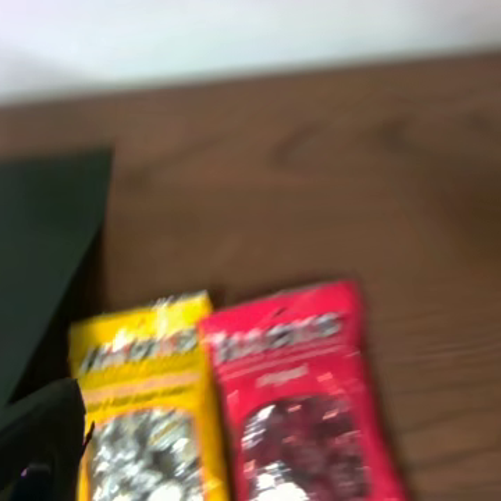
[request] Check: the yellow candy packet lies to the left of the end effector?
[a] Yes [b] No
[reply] [a] Yes
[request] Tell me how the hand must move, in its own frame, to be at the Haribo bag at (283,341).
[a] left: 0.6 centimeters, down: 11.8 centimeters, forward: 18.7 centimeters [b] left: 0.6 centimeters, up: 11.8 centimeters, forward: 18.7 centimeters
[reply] [a] left: 0.6 centimeters, down: 11.8 centimeters, forward: 18.7 centimeters
